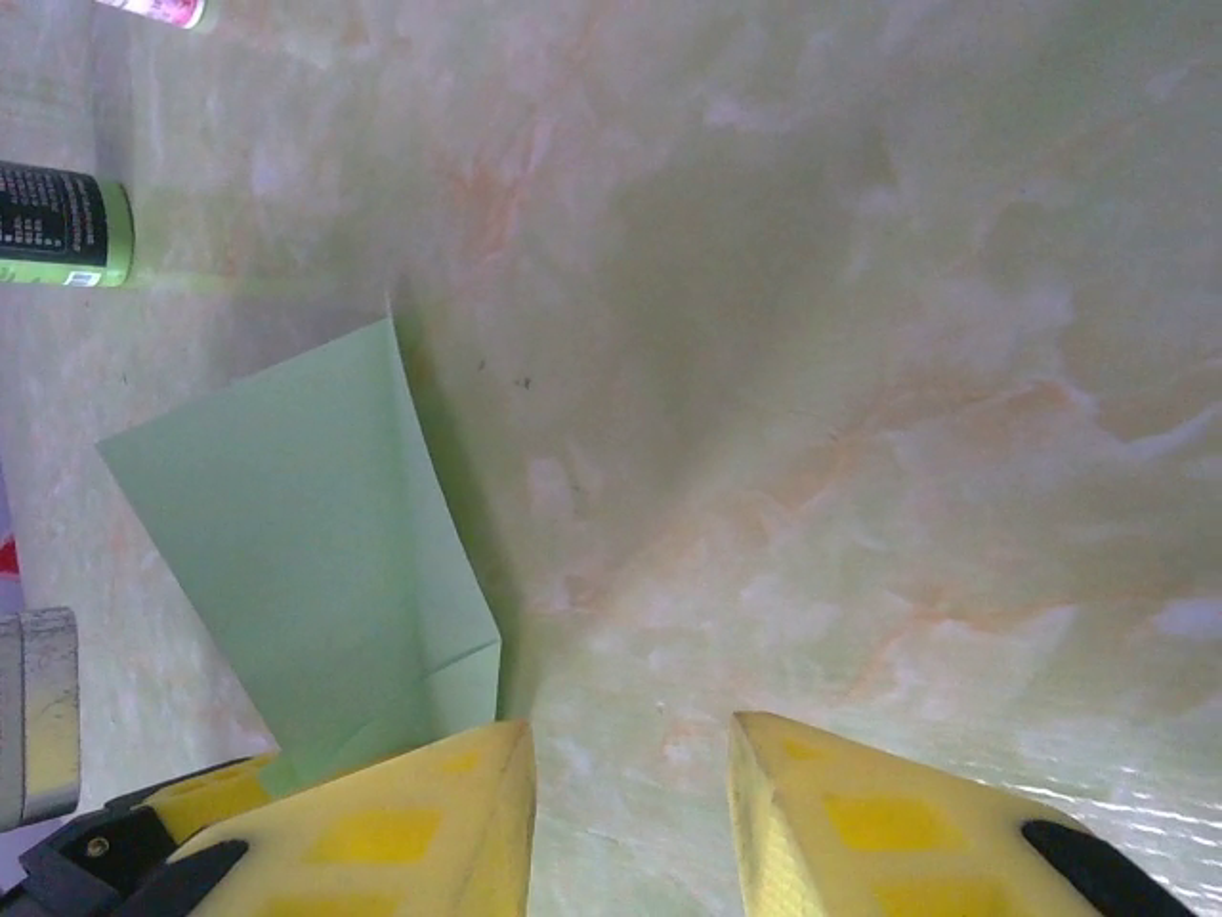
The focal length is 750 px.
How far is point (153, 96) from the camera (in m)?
0.305
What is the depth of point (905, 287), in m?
0.119
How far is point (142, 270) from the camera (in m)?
0.333
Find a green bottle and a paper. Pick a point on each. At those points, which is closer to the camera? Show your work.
Green bottle: pixel (65, 220), depth ≈ 31.5 cm
Paper: pixel (287, 491), depth ≈ 18.9 cm
Depths: 18.9 < 31.5
Answer: paper
